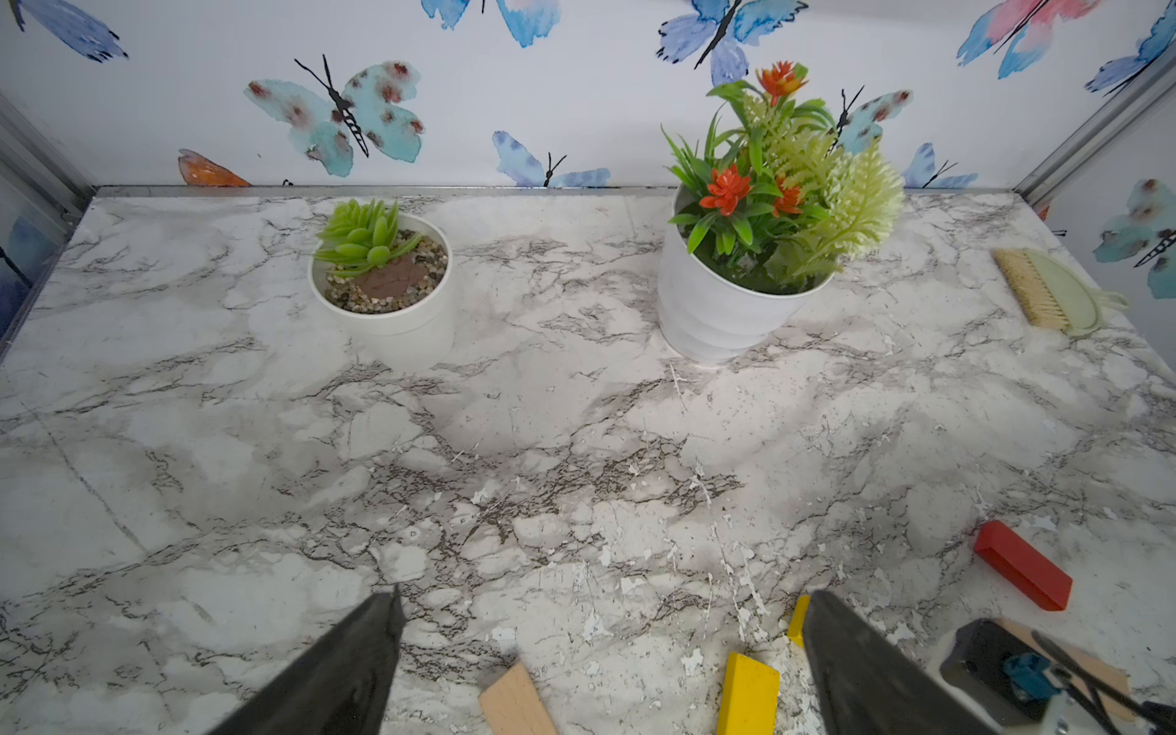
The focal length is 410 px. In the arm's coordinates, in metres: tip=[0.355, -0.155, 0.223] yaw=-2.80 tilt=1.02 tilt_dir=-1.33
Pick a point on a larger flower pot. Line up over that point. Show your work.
Larger flower pot: pixel (410, 335)
Where the gripper would land: (545, 631)
Gap right in the image ≈ -0.110 m
Gap up in the image ≈ 0.172 m
Image right, in the arm's axes = (cos(yaw), sin(yaw)) = (cos(-2.80), sin(-2.80)) = (-0.942, -0.335)
Image up, in the arm's axes = (-sin(yaw), cos(yaw)) = (0.335, -0.942)
Move = gap right * image right + gap up * image up = -0.110 * (-0.942, -0.335) + 0.172 * (0.335, -0.942) = (0.161, -0.125) m
Goal = tip + move = (0.355, -0.155) + (0.161, -0.125) = (0.516, -0.280) m
Distance to move = sqrt(0.161^2 + (-0.125)^2) = 0.204 m
Lined up already (within 0.02 m)? 0.204 >= 0.02, so no
